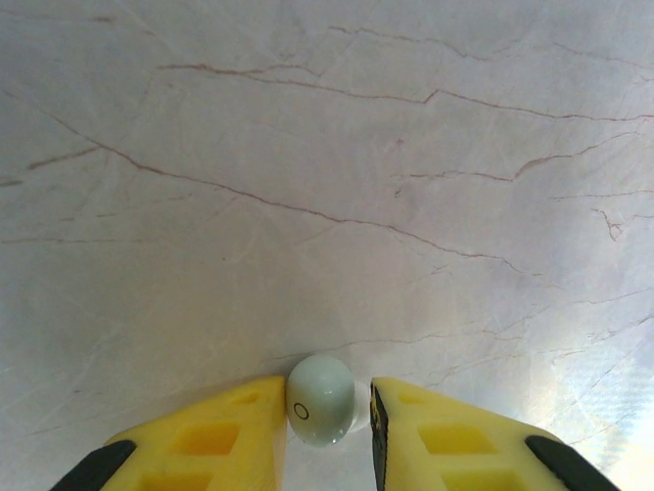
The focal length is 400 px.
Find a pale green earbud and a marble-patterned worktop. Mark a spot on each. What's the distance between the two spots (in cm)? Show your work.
Pale green earbud: pixel (321, 399), depth ≈ 8.7 cm
Marble-patterned worktop: pixel (307, 153), depth ≈ 7.4 cm
Offset in the image plane ≈ 5.0 cm
Depth offset = 8.7 − 7.4 = 1.3 cm
Distance = √(offset in the image plane² + depth offset²) = √(5.0² + 1.3²) = 5.2 cm
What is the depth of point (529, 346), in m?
0.135
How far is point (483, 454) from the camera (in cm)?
5.8
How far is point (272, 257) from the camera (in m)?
0.080
